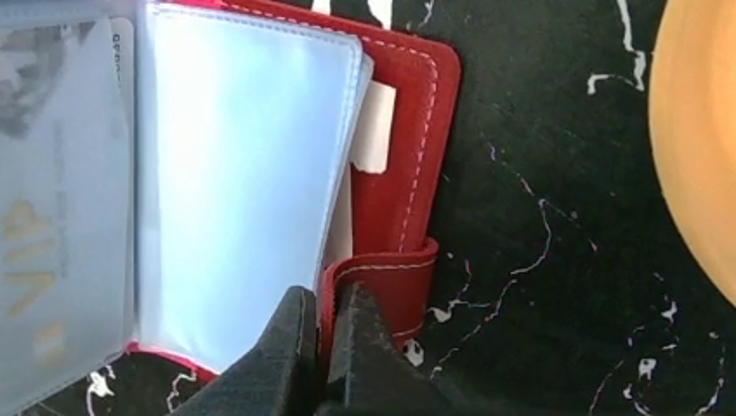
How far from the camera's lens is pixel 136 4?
171mm

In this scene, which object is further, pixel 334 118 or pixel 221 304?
pixel 221 304

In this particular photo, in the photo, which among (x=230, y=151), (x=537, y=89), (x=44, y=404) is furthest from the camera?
(x=44, y=404)

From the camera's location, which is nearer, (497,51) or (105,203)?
(497,51)

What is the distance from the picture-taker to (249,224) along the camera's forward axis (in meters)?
0.174

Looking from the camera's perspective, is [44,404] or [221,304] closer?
[221,304]

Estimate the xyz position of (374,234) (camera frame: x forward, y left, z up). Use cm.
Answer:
(16.7, -0.1, -0.6)

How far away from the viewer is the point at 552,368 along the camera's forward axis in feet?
0.525

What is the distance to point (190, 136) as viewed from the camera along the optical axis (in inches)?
6.90

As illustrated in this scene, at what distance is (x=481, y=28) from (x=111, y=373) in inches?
6.21

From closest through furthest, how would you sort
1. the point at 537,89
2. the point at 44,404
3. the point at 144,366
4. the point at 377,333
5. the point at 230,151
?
the point at 377,333 < the point at 537,89 < the point at 230,151 < the point at 144,366 < the point at 44,404

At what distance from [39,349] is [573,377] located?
12.0cm

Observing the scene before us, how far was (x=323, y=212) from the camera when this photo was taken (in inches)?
6.40

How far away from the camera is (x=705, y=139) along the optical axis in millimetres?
114

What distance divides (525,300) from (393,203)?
1.36 inches

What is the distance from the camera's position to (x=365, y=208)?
0.544 ft

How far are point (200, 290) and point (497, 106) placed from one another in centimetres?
8.9

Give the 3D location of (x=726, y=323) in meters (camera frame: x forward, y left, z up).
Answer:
(0.140, -0.067, -0.022)

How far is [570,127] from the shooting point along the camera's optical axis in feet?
0.469

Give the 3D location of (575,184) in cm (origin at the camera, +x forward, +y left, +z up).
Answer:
(14.6, -4.0, 0.4)

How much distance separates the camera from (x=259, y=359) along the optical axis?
101mm

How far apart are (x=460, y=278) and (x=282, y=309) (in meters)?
0.051

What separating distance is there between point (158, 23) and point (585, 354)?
11.8 centimetres
